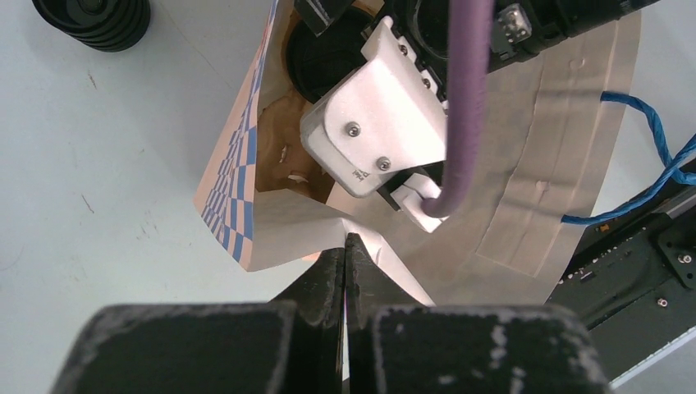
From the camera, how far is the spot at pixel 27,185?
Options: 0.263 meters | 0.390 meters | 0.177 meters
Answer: 0.390 meters
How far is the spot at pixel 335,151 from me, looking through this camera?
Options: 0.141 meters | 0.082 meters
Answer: 0.141 meters
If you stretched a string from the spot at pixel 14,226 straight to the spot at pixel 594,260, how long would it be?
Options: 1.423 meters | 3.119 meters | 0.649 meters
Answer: 0.649 meters
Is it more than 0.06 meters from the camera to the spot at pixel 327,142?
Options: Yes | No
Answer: Yes
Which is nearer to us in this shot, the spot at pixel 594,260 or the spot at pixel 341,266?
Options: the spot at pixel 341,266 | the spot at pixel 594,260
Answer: the spot at pixel 341,266
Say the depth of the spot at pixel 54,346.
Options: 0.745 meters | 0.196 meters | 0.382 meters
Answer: 0.382 meters
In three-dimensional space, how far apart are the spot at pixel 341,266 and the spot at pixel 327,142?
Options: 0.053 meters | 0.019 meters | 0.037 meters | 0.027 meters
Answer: 0.053 meters
